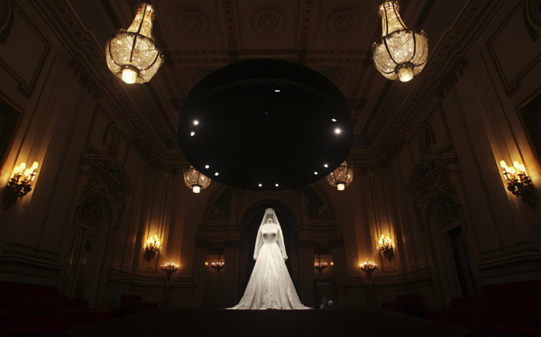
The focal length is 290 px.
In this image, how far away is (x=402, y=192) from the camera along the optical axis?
32.5ft

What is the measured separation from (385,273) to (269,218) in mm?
6006

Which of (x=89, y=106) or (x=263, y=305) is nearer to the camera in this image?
(x=263, y=305)

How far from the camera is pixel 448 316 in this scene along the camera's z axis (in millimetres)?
4570

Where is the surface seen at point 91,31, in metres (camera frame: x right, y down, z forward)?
(-4.14, -3.16, 6.65)

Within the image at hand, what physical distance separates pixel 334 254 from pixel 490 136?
304 inches

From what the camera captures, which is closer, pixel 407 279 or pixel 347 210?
pixel 407 279

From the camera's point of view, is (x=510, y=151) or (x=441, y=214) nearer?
(x=510, y=151)

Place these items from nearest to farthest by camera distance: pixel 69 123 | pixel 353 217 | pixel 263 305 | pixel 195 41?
pixel 263 305 < pixel 69 123 < pixel 195 41 < pixel 353 217

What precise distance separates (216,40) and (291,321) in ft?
27.4

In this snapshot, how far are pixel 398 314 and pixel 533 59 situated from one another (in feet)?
20.4

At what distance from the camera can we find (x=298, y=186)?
8.10 feet

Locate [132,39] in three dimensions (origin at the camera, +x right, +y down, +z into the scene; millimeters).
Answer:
(-1562, -1460, 3244)

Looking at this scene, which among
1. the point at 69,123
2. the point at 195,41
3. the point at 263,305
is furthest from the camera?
the point at 195,41

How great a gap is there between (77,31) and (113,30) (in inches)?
37.2

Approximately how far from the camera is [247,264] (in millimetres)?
13781

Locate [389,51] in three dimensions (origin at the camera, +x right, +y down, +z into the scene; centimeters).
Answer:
(138, -135, 333)

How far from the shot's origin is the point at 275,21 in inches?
299

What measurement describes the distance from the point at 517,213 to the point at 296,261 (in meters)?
9.68

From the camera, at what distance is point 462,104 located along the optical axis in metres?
6.94

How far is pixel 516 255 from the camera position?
511 cm

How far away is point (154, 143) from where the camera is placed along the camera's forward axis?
1114 cm

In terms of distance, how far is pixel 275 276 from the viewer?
535cm
